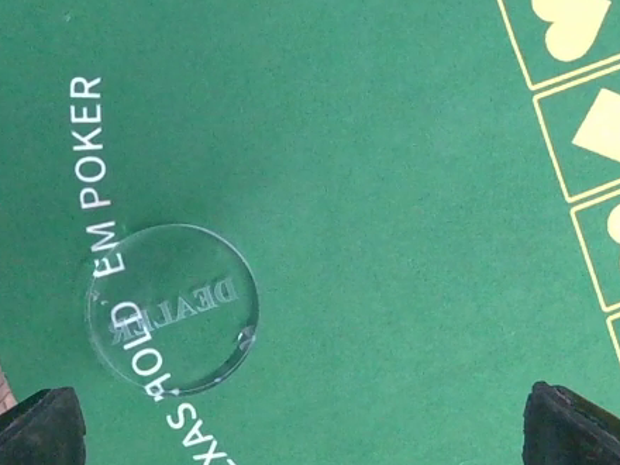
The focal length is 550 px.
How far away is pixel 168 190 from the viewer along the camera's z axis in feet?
0.646

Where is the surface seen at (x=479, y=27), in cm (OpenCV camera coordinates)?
(6.4, -7.7, 20.6)

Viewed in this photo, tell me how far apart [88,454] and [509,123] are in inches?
7.78

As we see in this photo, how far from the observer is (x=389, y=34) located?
0.664ft

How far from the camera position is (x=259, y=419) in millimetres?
204

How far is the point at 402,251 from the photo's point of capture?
0.678ft

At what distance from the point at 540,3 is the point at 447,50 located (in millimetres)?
41

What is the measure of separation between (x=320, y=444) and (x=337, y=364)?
31 mm

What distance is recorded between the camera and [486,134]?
0.208m

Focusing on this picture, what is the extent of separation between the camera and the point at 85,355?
19.7 centimetres

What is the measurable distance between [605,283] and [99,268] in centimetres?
19.0

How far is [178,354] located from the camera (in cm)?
19.8

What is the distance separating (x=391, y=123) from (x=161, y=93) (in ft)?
0.276

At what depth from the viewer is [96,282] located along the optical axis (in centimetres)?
19.4

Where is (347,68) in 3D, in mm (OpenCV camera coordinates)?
(14, -60, 201)

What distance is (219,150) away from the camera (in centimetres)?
19.8

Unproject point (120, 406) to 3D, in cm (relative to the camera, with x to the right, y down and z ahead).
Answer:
(-6.8, 6.3, 19.9)

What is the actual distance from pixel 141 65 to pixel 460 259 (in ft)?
0.448
